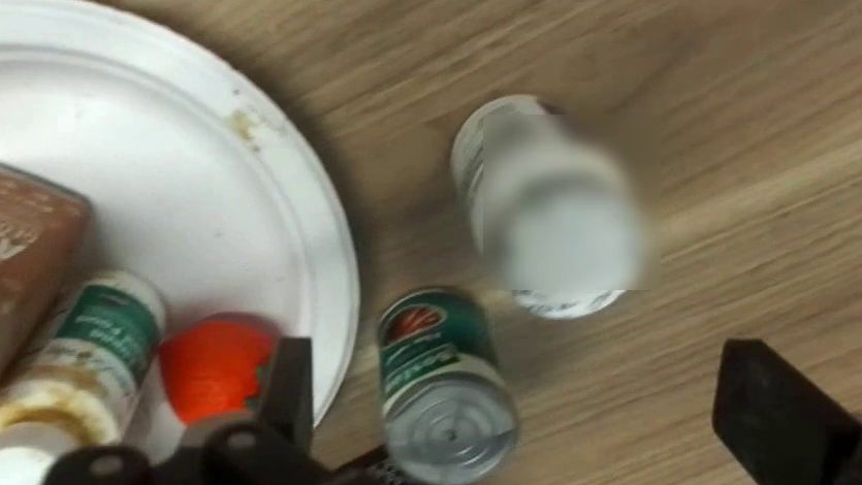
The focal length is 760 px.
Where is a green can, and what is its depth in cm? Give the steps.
Position in the image: (434, 349)
Opposite edges: (409, 294), (468, 484)
Span in pixels = sqrt((468 - 409)^2 + (484 - 294)^2) = 199 px
True span: about 7.6 cm
Distance = focal length * true span / span in pixels = 760 * 7.6 / 199 = 29.0 cm
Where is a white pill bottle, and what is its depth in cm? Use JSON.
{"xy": [557, 225], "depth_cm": 20.0}
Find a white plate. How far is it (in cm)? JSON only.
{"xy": [195, 215], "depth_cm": 28.3}
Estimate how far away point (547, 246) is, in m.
0.202
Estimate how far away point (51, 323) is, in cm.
25.6
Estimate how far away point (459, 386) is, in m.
0.249
